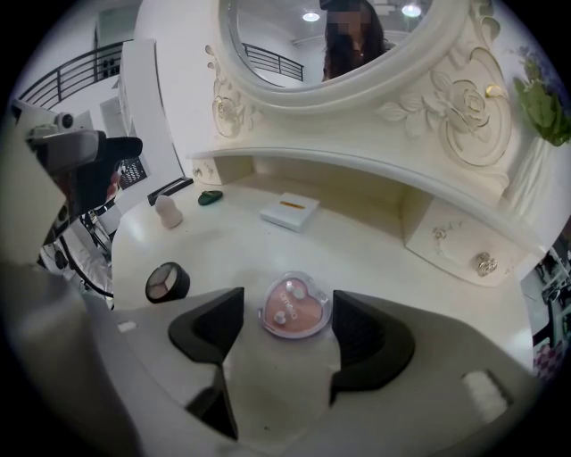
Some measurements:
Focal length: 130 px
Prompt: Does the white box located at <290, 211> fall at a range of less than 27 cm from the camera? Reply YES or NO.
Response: YES

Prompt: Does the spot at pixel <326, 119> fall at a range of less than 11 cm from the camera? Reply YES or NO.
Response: NO

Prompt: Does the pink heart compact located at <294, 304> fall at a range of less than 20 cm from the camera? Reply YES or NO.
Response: YES

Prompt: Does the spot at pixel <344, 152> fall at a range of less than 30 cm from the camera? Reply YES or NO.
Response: YES

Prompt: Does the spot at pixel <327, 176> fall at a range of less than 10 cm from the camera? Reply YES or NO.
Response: NO

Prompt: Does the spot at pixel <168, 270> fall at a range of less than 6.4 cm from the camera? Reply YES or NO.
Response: NO

